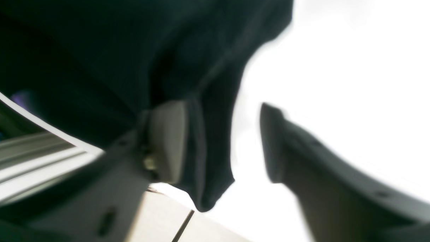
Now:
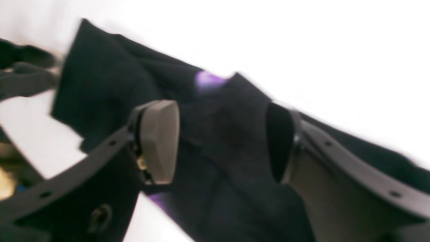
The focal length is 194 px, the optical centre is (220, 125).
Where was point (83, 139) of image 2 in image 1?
out of view
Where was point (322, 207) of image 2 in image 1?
on the gripper
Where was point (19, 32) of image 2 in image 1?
out of view
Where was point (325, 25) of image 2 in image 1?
out of view
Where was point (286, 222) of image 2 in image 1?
[236, 37]
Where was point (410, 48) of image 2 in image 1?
out of view
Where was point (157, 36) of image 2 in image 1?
out of view
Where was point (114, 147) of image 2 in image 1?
on the gripper
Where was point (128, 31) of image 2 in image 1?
out of view
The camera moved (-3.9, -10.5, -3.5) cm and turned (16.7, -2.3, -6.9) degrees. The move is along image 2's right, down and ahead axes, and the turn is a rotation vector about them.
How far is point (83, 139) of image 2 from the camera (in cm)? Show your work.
Match in image 1: out of view, so can't triangulate
Depth by eye ≈ 24.8 cm
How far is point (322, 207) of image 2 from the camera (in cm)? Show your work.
Match in image 1: it moves with the camera, so can't triangulate
Depth by eye ≈ 7.2 cm
